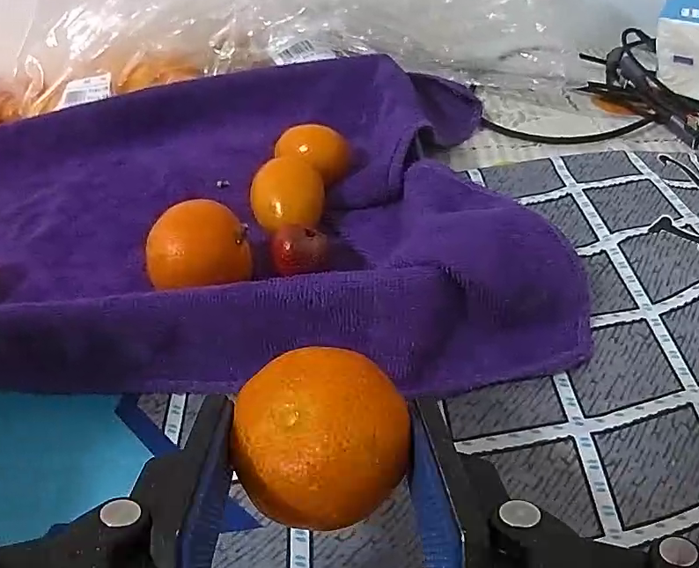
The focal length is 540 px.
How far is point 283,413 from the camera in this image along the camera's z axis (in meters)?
0.102

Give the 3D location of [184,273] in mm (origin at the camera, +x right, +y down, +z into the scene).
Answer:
(-56, -3, 178)

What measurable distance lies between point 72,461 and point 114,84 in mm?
296

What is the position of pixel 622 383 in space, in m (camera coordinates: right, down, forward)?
(0.089, 0.032, 0.158)

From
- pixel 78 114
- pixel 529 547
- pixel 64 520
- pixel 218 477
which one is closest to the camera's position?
pixel 529 547

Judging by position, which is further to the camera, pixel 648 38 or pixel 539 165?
pixel 648 38

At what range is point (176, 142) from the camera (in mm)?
319

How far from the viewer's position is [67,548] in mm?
64

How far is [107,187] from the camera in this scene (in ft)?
0.949

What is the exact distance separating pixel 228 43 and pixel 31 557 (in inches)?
14.14

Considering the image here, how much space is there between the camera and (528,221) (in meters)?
0.172

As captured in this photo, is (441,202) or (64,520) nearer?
(64,520)

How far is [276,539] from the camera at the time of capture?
0.451 ft

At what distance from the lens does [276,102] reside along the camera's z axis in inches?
12.36

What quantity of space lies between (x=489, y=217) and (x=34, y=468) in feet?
0.579

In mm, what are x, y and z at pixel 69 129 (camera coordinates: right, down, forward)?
(-189, -105, 322)

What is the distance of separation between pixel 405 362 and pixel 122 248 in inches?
5.97

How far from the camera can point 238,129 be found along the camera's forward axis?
316 mm

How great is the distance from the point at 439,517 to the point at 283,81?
284 mm

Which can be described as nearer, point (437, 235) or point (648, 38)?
point (437, 235)

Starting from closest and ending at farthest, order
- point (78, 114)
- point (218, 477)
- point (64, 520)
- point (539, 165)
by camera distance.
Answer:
point (218, 477) → point (64, 520) → point (539, 165) → point (78, 114)

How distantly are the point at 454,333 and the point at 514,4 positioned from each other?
0.304 m

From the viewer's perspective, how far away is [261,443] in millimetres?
101
